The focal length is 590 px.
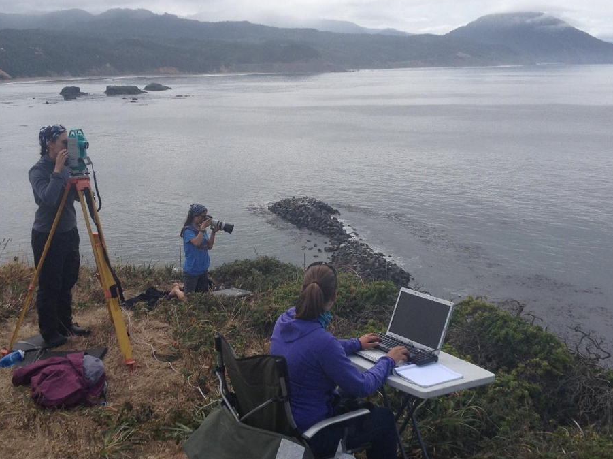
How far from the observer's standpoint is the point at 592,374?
646cm

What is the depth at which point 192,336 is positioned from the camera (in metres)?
5.87

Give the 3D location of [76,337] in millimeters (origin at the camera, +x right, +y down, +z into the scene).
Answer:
(-2302, 1081, 5784)

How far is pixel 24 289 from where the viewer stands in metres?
6.92

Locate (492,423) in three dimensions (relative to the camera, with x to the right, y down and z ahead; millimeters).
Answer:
(1441, 1508, 4718)

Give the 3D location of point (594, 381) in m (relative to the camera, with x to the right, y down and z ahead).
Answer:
(2.99, 1.58, 6.37)

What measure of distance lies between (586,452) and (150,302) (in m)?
4.79

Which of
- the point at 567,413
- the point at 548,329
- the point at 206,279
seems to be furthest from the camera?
the point at 548,329

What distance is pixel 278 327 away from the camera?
11.1 feet

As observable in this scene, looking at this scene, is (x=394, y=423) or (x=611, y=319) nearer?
(x=394, y=423)

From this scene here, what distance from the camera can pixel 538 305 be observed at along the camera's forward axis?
39.4ft

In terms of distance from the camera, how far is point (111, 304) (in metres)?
5.19

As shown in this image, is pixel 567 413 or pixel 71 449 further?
pixel 567 413

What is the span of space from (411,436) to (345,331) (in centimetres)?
234

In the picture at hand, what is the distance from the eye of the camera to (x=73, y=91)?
2674 inches

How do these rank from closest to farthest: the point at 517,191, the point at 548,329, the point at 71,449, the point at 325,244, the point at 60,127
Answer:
1. the point at 71,449
2. the point at 60,127
3. the point at 548,329
4. the point at 325,244
5. the point at 517,191

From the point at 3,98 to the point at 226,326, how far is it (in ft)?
232

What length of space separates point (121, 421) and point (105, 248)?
1663 millimetres

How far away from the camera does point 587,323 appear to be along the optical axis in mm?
11320

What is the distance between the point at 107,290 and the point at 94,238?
1.59 feet

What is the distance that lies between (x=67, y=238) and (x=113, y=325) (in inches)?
37.4

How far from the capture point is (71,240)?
5406mm

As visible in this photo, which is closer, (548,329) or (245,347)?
(245,347)
